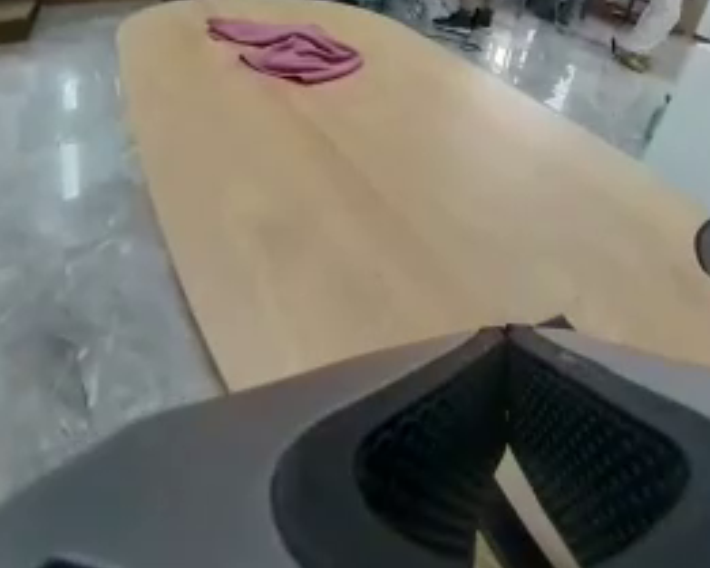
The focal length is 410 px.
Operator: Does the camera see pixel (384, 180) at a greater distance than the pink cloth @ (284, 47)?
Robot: No.
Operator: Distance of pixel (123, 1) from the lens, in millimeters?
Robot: 1817 mm.
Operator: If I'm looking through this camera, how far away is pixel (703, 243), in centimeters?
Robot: 11.9 cm.
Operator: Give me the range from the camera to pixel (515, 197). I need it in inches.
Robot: 14.0 in.
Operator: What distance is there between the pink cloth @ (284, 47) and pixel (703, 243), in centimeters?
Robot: 52.0 cm.
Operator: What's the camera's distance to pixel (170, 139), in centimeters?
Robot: 36.3 cm.
